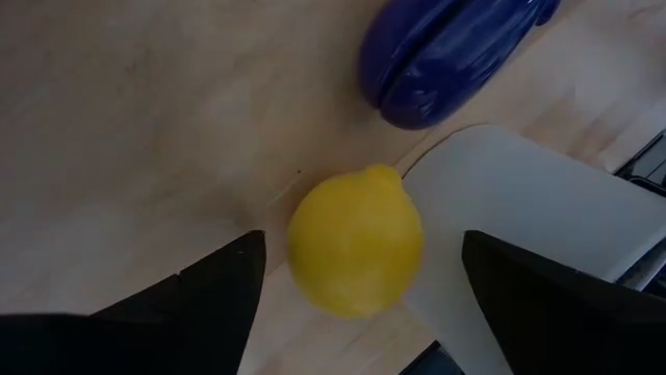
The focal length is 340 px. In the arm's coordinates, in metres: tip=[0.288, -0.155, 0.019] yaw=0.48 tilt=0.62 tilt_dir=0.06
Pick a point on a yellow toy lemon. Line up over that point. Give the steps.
Yellow toy lemon: at (353, 259)
Where the gripper would land: (366, 249)
Gap right in the image ≈ -0.011 m
Gap up in the image ≈ 0.008 m (measured in the arm's xy plane; from this camera angle, the point appears below the landing spot)
Image right, in the arm's axes = (cos(yaw), sin(yaw)) = (cos(0.48), sin(0.48)) = (0.887, 0.462)
Image up, in the arm's axes = (-sin(yaw), cos(yaw)) = (-0.462, 0.887)
Move = gap right × image right + gap up × image up = -0.011 × (0.887, 0.462) + 0.008 × (-0.462, 0.887) = (-0.013, 0.002) m
Goal = tip + move = (0.288, -0.155) + (-0.013, 0.002) = (0.275, -0.153) m
Length of the move = √((-0.013)² + 0.002²) = 0.013 m
Lined up already (within 0.02 m)? 0.013 < 0.02, so yes
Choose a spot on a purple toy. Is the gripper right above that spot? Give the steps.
Purple toy: at (446, 52)
Where the gripper would land: (366, 249)
Gap right in the image ≈ 0.017 m
Gap up in the image ≈ 0.060 m
Image right, in the arm's axes = (cos(yaw), sin(yaw)) = (cos(0.48), sin(0.48)) = (0.887, 0.462)
Image up, in the arm's axes = (-sin(yaw), cos(yaw)) = (-0.462, 0.887)
Move = gap right × image right + gap up × image up = 0.017 × (0.887, 0.462) + 0.060 × (-0.462, 0.887) = (-0.013, 0.061) m
Goal = tip + move = (0.288, -0.155) + (-0.013, 0.061) = (0.275, -0.094) m
Length of the move = √((-0.013)² + 0.061²) = 0.062 m
Lined up (within 0.02 m)? 0.062 ≥ 0.02, so no
